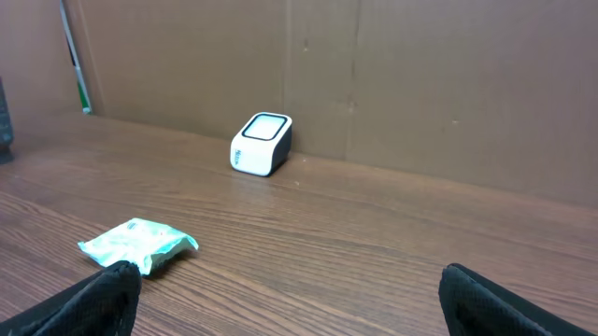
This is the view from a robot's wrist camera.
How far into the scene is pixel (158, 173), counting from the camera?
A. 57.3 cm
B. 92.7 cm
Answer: A
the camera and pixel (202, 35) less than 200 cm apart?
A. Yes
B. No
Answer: A
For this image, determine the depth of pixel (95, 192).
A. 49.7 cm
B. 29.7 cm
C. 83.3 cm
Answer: A
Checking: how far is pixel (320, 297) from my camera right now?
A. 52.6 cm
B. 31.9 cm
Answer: B
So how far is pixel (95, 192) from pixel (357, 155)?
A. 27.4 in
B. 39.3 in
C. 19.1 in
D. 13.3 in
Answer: C
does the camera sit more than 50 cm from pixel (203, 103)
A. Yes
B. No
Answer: A
